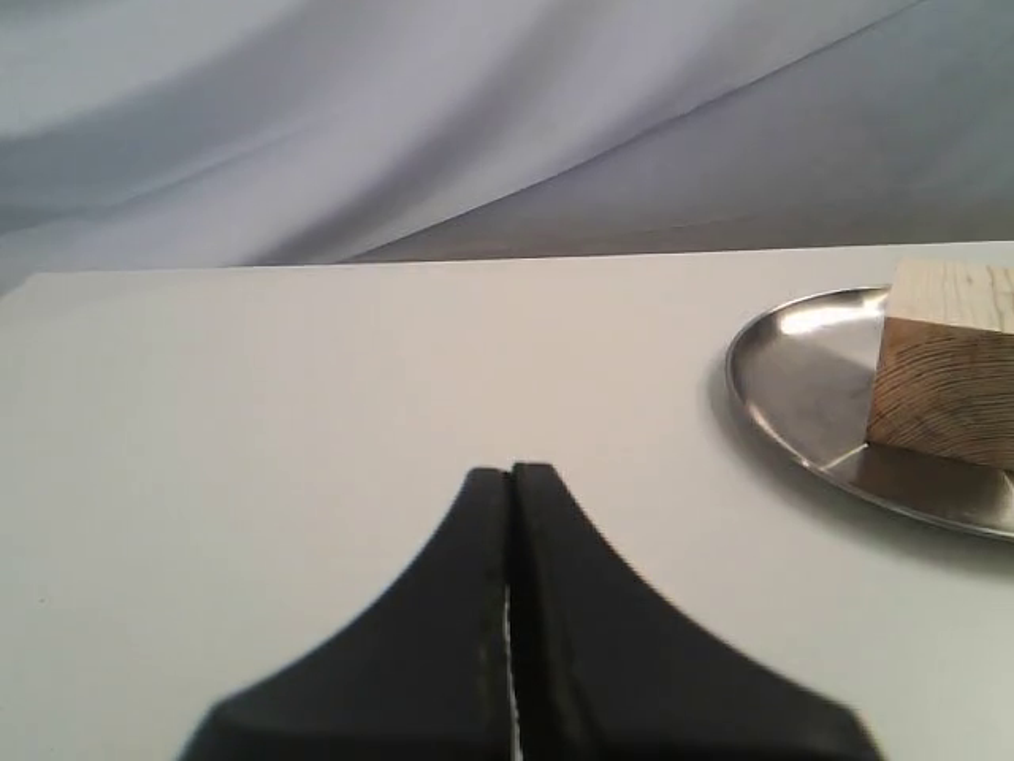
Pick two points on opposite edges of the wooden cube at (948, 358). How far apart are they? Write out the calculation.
Real size ≈ 10.5 cm
Edges: (939, 455), (958, 264)
Apparent size = √((958 - 939)² + (455 - 264)²) = 192 px
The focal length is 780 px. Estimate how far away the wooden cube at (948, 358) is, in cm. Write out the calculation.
Depth = focal length × real size / apparent size = 780 × 10.5 / 192 = 42.7 cm
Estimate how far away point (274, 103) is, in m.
0.773
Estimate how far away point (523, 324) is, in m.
0.568
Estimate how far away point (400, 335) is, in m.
0.569
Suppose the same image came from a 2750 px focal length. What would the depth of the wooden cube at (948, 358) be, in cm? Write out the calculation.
Depth = focal length × real size / apparent size = 2750 × 10.5 / 192 = 150.4 cm
